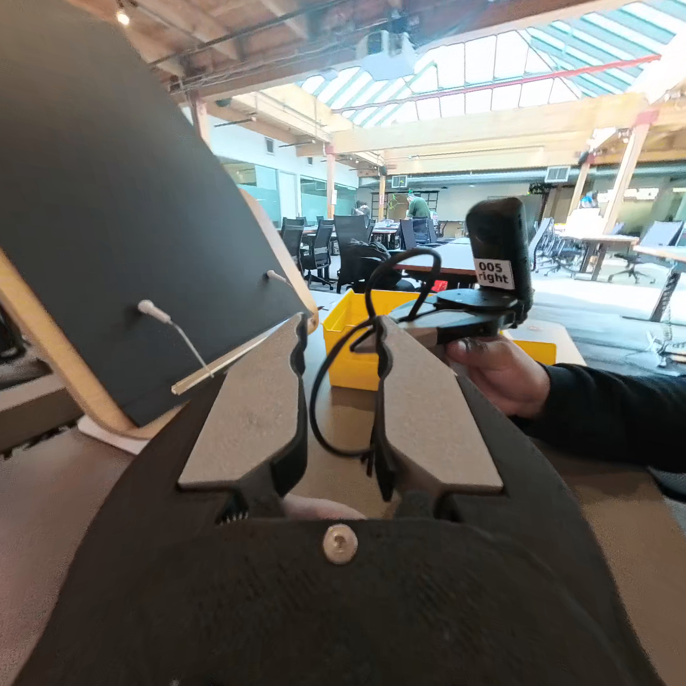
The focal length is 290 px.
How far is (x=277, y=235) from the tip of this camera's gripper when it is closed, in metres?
0.357

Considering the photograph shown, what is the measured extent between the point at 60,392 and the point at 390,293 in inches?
20.91

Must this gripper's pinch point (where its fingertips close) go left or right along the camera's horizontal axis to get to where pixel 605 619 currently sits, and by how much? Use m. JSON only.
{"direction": "right", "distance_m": 0.041}

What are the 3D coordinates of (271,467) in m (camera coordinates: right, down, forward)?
(-0.017, 0.029, 0.067)

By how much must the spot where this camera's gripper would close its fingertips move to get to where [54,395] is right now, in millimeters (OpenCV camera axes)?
(-395, 87, 241)

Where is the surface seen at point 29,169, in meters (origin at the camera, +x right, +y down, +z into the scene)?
(-0.223, -0.124, 0.205)

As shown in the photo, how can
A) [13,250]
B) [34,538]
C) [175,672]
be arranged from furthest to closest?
1. [34,538]
2. [13,250]
3. [175,672]

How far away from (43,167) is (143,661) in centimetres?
31.4

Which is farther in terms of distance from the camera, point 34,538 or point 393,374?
point 34,538

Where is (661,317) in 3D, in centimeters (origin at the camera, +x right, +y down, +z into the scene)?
(351.6, -28.2, 317.7)

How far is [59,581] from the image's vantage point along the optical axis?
0.193 m

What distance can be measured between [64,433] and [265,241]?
336mm

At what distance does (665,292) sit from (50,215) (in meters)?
4.402

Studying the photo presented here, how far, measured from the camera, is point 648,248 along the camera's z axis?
2.819 m

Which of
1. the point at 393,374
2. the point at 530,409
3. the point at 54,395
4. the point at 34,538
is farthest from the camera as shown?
the point at 54,395

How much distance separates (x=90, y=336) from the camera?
0.197m

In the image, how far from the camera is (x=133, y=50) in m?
0.369

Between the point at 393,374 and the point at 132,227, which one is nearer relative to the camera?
the point at 393,374

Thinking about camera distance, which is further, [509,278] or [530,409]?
[530,409]

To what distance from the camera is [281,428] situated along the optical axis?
7.5 cm

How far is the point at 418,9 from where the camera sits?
128.37 inches

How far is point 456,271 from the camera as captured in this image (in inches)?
67.46

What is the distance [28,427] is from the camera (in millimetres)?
336

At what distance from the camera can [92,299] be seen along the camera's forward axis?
0.675 ft

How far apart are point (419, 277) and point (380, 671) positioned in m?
2.036

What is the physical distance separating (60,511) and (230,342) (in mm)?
193

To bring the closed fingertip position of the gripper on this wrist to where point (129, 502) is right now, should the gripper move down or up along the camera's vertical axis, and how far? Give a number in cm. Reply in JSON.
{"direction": "down", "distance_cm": 4.8}
